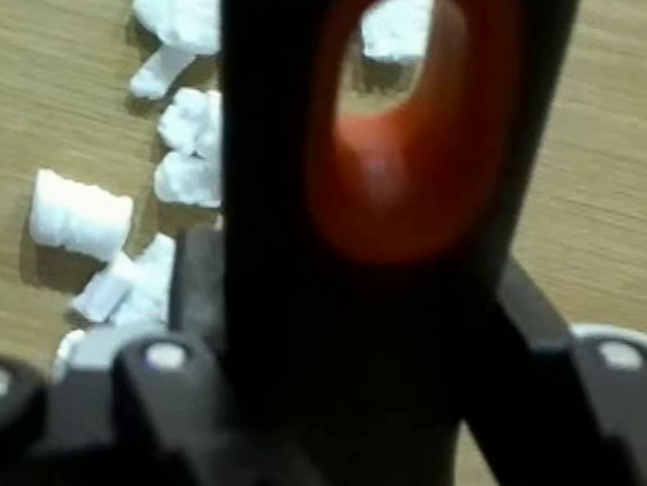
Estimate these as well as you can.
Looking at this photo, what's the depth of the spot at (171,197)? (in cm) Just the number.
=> 37.6
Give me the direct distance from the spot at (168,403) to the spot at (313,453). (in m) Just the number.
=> 0.034
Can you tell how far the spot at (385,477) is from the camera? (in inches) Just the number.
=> 5.9
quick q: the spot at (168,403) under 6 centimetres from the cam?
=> No.
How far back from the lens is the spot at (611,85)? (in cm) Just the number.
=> 43.1
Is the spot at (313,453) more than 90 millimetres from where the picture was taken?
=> Yes.
